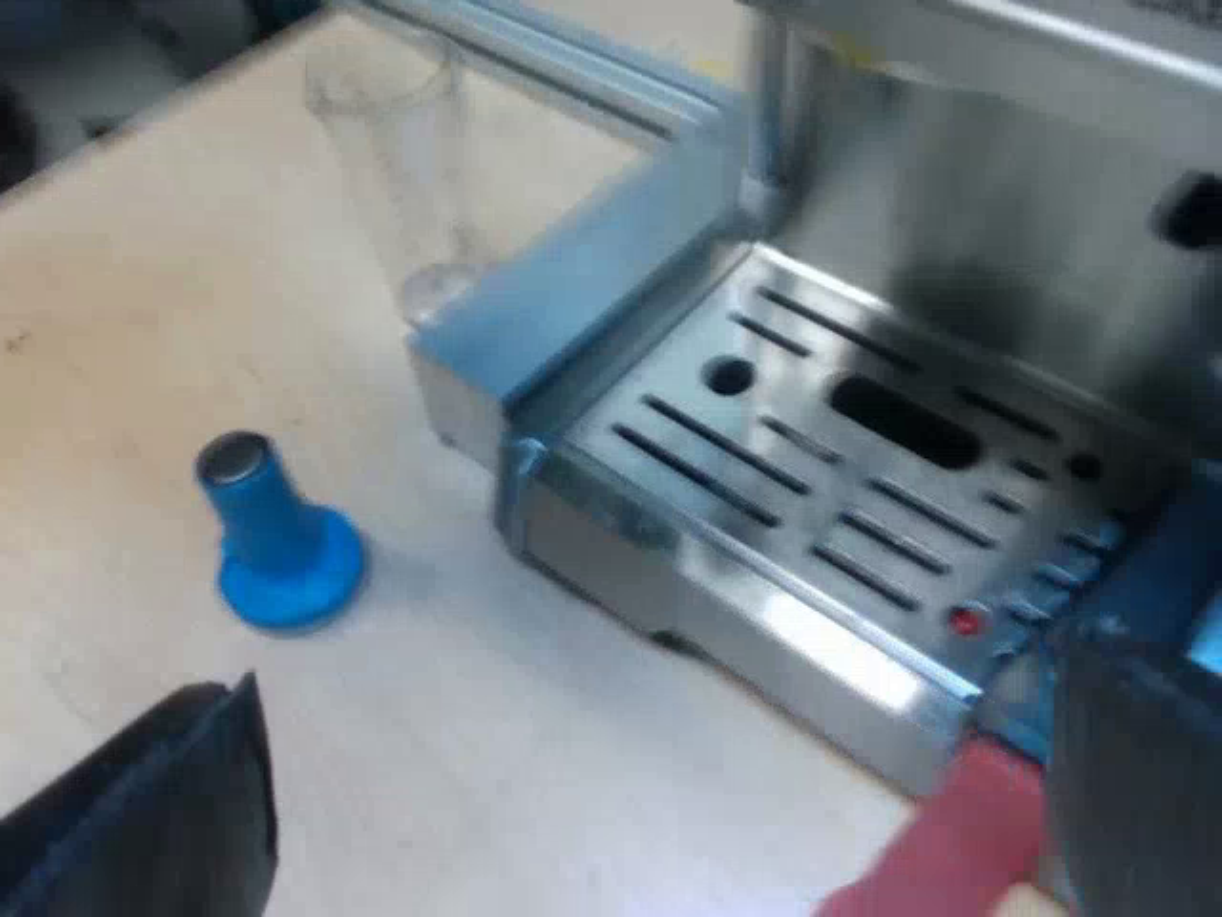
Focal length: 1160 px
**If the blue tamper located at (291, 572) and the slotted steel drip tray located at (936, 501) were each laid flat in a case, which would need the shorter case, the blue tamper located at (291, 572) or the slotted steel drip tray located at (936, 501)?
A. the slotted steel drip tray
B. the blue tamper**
B.

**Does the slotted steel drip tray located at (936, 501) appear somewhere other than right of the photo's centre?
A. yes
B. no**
B.

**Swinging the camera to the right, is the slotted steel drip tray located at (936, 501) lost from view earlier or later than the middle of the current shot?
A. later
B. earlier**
A.

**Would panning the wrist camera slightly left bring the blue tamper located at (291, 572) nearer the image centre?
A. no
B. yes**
B.

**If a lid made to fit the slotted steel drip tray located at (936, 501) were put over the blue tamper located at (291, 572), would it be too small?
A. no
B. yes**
A.

